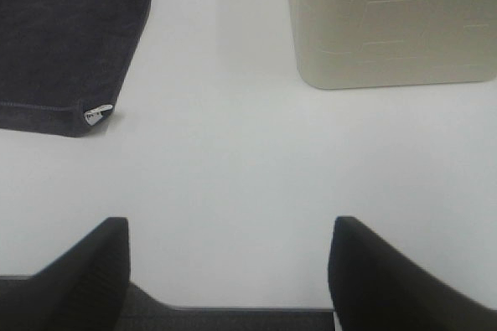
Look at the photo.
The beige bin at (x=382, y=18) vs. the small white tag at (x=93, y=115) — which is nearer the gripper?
beige bin
